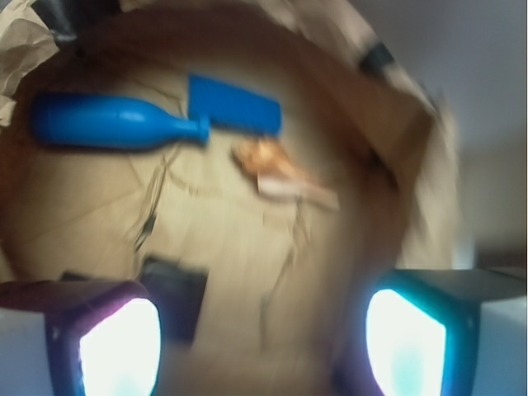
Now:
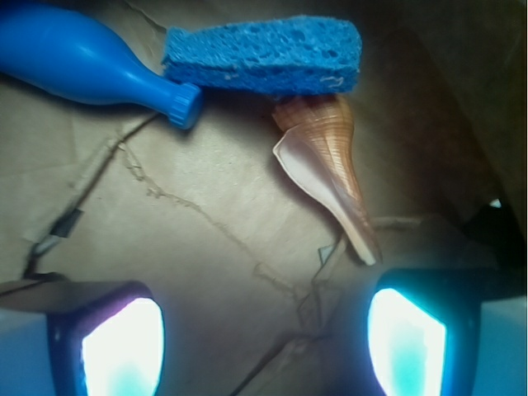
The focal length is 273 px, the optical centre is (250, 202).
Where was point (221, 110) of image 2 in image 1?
[218, 134]
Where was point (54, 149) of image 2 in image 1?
[125, 183]
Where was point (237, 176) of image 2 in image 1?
[238, 170]
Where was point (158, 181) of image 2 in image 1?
[194, 185]
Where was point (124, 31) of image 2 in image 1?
[145, 100]
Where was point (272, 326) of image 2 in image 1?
[282, 248]
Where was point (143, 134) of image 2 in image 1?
[177, 160]
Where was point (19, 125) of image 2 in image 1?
[95, 174]
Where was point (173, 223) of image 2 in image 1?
[211, 207]
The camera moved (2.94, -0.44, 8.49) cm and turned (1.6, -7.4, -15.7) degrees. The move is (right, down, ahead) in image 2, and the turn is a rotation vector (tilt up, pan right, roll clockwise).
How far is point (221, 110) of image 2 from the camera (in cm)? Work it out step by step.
Same point in image 1: (218, 134)
Lens distortion: small
Without the rotation = (218, 134) rotated by (-1.6, 7.4, 15.7) degrees = (271, 141)
Shift in x = 271 - 221 = 50 px
Pixels from centre = 271 - 250 = 21 px
Depth = (focal length * move right - pixels from centre * move ahead) / shift = (273 * 2.94 - 21 * 8.49) / 50 = (802.62 - 178.29) / 50 = 624.33 / 50 = 12.5 cm
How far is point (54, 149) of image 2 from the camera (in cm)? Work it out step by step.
Same point in image 1: (125, 183)
Lens distortion: too large to triangulate
Depth by eye: about 11.5 cm
